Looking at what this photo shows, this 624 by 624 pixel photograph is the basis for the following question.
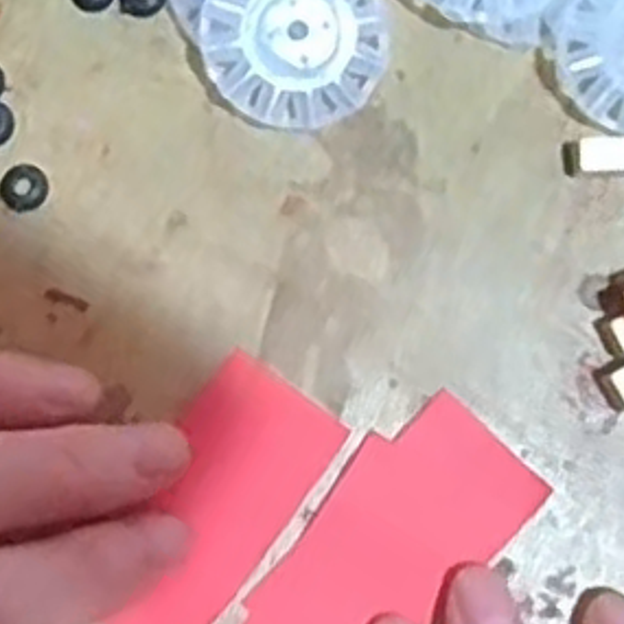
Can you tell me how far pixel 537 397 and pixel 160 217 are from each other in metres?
0.087

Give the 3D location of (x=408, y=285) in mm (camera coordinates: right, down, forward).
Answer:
(20, -6, 271)

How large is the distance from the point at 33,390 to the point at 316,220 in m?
0.069

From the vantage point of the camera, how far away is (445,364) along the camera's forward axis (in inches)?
10.57

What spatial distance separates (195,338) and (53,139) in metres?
0.052

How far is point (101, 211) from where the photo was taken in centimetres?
26.8

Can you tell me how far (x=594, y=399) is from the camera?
10.62 inches

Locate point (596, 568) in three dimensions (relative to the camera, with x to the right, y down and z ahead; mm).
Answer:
(57, 51, 266)

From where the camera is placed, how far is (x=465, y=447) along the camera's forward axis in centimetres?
26.8

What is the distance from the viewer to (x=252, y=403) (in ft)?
0.868

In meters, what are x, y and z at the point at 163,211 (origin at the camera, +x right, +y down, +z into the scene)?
(-0.031, -0.021, 0.269)

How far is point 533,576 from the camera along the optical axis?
0.871 feet

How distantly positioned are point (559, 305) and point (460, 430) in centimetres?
3.3

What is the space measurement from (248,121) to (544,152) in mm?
64

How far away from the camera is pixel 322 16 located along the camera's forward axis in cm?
26.5

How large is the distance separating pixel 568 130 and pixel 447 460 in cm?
7.5

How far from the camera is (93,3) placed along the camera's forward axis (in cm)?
27.2

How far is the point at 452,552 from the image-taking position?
26.5 cm
